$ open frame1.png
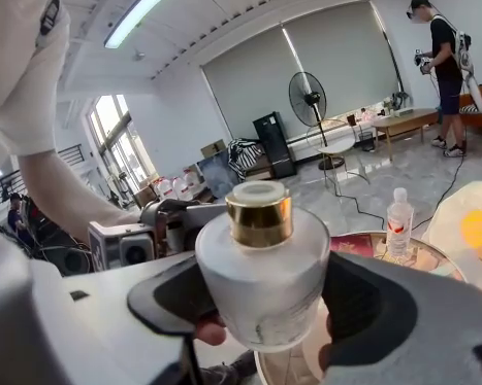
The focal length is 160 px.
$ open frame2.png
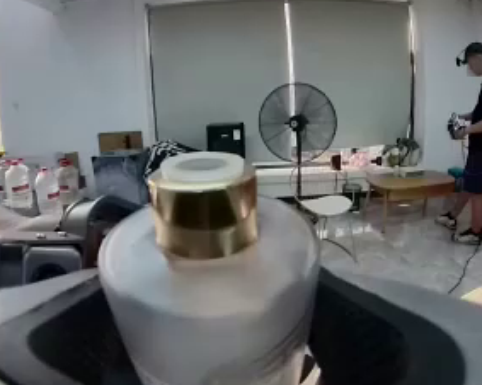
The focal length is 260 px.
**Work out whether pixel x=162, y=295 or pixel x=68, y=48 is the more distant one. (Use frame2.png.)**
Pixel x=68, y=48.

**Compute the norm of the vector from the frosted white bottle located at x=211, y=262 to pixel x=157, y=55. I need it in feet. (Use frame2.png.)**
11.1 ft.

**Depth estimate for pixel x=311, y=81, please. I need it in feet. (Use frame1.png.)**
6.4 ft.

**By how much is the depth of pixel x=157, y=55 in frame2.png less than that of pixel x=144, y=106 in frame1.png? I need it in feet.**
1.8 ft.

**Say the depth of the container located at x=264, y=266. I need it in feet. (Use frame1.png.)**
0.2 ft.

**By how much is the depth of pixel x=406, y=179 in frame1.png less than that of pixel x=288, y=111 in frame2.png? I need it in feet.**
5.7 ft.

